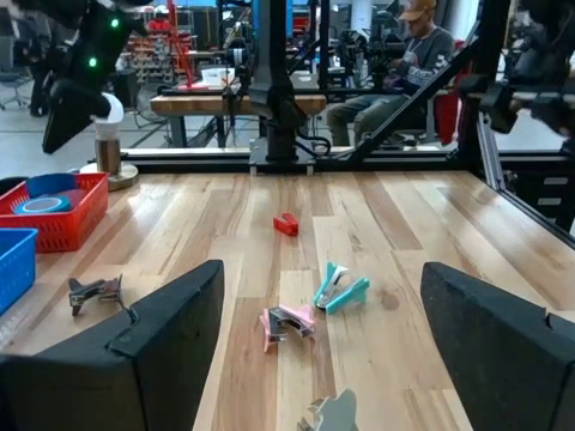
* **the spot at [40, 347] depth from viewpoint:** 13.1in
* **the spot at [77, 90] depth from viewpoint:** 18.4in
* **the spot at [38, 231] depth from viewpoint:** 18.2in
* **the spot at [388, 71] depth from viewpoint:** 74.1in
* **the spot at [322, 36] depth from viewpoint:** 72.5in
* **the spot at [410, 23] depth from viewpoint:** 90.4in
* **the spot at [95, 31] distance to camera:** 19.5in
